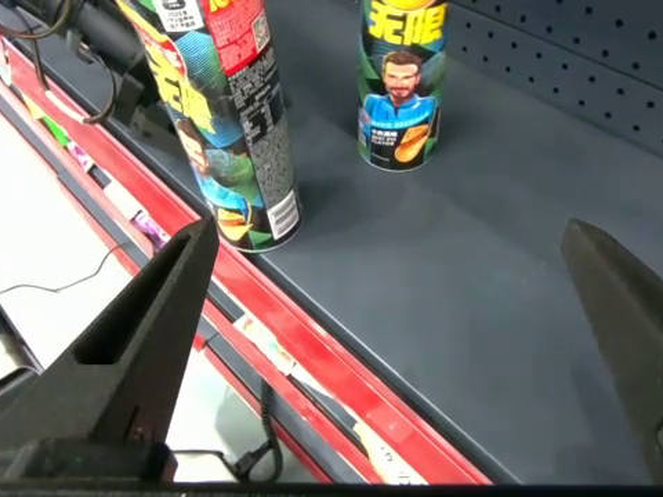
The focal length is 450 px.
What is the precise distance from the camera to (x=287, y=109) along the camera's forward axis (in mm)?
418

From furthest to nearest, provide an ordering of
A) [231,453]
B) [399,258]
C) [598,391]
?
[231,453] > [399,258] > [598,391]

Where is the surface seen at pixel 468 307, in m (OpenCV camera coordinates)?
(0.089, 0.038, 0.288)

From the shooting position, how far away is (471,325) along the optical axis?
281 millimetres

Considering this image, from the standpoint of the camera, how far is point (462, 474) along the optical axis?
0.24m

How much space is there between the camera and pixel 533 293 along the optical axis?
29.1 centimetres

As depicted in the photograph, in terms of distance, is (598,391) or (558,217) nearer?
(598,391)

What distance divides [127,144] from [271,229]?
0.19 meters

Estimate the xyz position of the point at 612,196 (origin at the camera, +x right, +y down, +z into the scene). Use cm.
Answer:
(21.5, -4.0, 33.6)

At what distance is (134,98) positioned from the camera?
322 millimetres

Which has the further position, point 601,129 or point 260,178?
point 601,129

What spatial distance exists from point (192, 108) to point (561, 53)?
1.013 feet

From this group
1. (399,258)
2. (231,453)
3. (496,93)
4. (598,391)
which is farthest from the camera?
(231,453)

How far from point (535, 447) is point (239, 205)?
8.52 inches

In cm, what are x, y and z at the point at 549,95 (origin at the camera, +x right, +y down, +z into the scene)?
(19.5, -13.7, 39.6)

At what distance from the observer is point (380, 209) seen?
0.34 m

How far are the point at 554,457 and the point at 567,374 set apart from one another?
0.05 meters

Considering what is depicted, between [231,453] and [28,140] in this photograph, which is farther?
[28,140]

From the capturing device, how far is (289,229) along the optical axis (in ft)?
1.05

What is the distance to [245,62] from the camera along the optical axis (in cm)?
21.2

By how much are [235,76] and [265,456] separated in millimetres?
1029

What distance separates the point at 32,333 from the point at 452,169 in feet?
4.56

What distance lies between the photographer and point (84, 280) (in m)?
1.39
